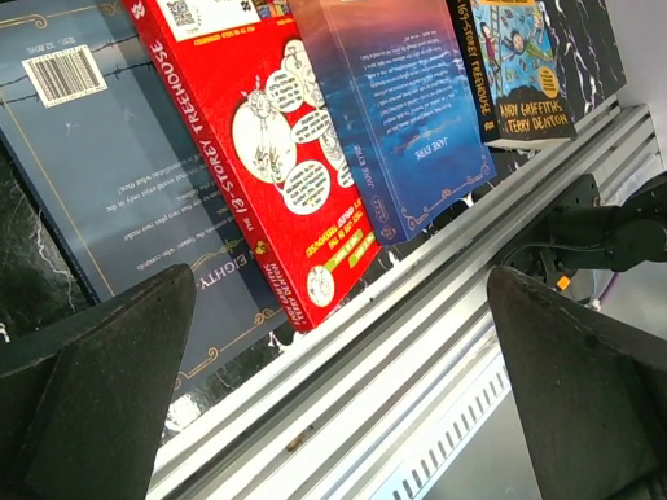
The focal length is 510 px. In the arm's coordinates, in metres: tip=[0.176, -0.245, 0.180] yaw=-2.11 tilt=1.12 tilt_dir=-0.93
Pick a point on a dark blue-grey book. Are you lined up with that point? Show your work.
Dark blue-grey book: at (74, 99)
Spot straight below the gripper: (159, 273)
Error right in the picture ≈ -0.052 m
Error up in the picture ≈ 0.084 m
Picture right, in the arm's axes = (cos(yaw), sin(yaw)) = (cos(-2.11), sin(-2.11)) = (-0.513, -0.858)
Picture up, in the arm's axes = (-sin(yaw), cos(yaw)) = (0.858, -0.513)
Move = error right × picture right + error up × picture up = -0.052 × (-0.513, -0.858) + 0.084 × (0.858, -0.513) = (0.099, 0.002) m
New position = tip + move = (0.176, -0.245) + (0.099, 0.002) = (0.275, -0.243) m
Length of the move = √(0.099² + 0.002²) = 0.099 m
Lined up (within 0.02 m)? 0.099 ≥ 0.02, so no
